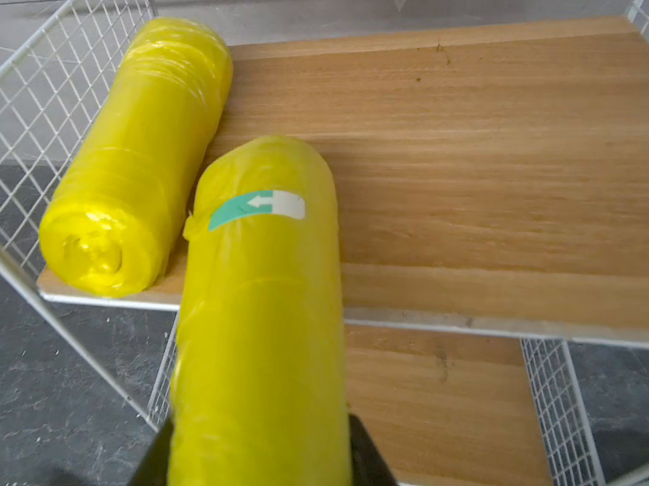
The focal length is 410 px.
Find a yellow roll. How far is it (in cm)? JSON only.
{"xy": [110, 224], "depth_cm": 14.0}
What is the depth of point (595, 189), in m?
0.166
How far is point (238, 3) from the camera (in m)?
0.420
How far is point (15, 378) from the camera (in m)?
0.420
